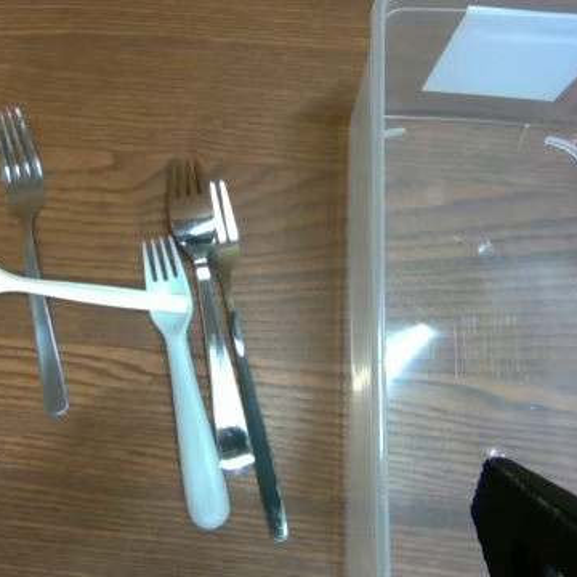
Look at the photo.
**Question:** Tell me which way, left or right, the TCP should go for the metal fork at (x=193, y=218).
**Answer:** left

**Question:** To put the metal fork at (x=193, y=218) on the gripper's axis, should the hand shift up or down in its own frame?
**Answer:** down

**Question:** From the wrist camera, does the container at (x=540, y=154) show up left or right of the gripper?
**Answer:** right

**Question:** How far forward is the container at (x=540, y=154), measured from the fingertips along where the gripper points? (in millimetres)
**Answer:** 263

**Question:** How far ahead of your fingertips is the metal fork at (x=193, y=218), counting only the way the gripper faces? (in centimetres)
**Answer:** 22.4

